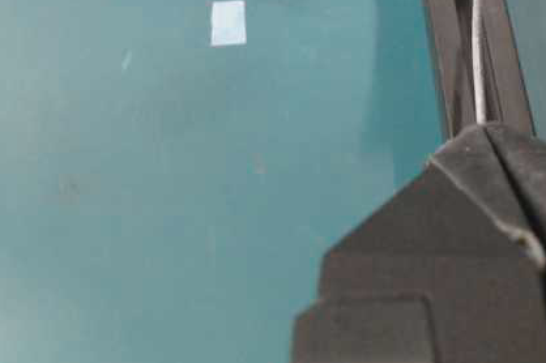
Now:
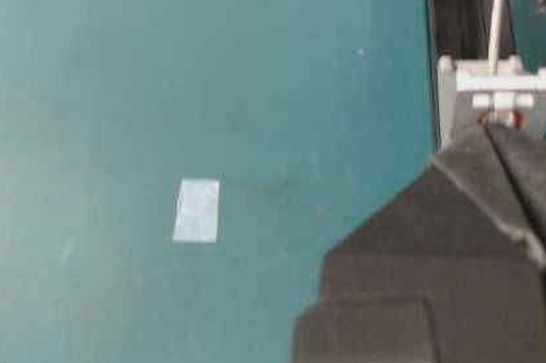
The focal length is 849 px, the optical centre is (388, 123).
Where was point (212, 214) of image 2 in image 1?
[241, 24]
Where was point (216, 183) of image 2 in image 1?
[241, 2]
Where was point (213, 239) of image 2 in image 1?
[244, 42]
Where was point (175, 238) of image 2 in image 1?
[213, 44]
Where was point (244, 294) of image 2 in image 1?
[274, 77]
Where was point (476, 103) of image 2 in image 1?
out of view
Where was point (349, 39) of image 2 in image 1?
out of view
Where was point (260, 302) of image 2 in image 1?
[287, 81]
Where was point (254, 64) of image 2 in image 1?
out of view
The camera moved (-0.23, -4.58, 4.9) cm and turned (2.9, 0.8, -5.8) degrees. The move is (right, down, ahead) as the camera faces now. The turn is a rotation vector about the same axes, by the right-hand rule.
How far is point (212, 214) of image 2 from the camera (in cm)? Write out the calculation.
Match in image 1: (241, 24)
Lens distortion: small
With the camera's turn undone = (241, 24) rotated by (-2.9, -0.8, 5.8) degrees = (238, 52)
Disparity in y = 52 − 214 = -162 px
Pixels from centre = 52 − 123 = -71 px
Depth = (focal length × move down − pixels from centre × move ahead) / disparity = (849 × (-4.58) − (-71) × 4.9) / (-162) = (-3888.42 − (-347.9)) / (-162) = -3540.52 / (-162) = 21.9 cm
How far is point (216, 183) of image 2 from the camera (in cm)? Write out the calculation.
Match in image 1: (241, 2)
Lens distortion: small
With the camera's turn undone = (241, 2) rotated by (-2.9, -0.8, 5.8) degrees = (241, 31)
Disparity in y = 31 − 183 = -152 px
Pixels from centre = 31 − 123 = -92 px
Depth = (focal length × move down − pixels from centre × move ahead) / disparity = (849 × (-4.58) − (-92) × 4.9) / (-152) = (-3888.42 − (-450.8)) / (-152) = -3437.62 / (-152) = 22.6 cm
